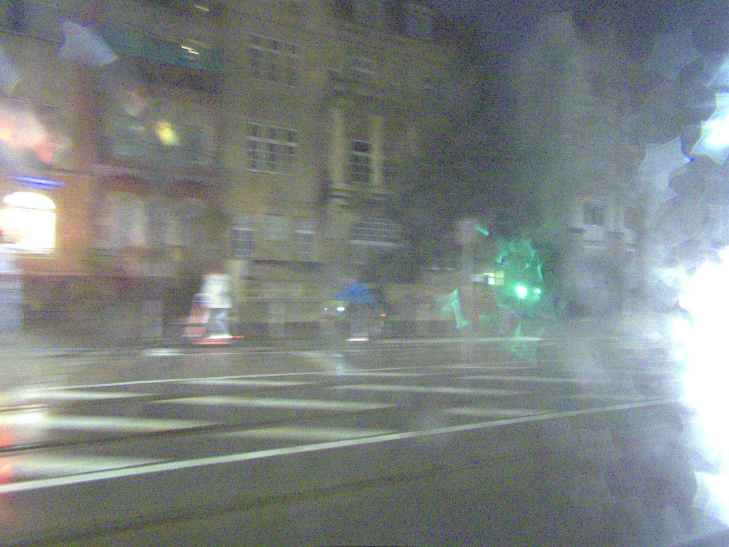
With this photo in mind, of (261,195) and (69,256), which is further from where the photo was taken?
(261,195)

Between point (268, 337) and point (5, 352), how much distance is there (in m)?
5.33

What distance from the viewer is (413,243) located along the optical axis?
19.1 meters

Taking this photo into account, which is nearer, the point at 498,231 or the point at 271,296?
the point at 271,296

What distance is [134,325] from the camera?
41.9 ft

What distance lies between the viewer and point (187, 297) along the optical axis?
14448mm

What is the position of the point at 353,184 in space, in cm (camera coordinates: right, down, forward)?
(-48, -392, 2053)

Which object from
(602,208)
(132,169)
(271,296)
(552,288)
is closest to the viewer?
(271,296)

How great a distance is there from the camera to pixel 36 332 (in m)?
11.2

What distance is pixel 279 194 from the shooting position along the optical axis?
2105 cm

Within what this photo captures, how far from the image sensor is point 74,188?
17.7 metres

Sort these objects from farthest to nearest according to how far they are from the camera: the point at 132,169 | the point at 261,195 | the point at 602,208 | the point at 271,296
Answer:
the point at 602,208 > the point at 261,195 > the point at 132,169 > the point at 271,296

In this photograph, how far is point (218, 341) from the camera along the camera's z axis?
10872 millimetres

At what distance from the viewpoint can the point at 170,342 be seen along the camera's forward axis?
1073 centimetres

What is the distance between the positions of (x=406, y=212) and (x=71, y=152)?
13.3 metres

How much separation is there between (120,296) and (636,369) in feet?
54.3

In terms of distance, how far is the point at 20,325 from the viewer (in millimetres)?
12132

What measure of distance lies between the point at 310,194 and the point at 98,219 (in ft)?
29.5

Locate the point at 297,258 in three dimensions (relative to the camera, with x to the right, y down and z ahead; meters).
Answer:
(-3.23, -0.70, 21.65)

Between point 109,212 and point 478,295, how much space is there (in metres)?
15.4

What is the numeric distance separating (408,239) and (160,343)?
43.5ft

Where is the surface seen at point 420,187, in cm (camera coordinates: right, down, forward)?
(245, -359, 1945)

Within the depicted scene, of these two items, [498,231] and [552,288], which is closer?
[498,231]
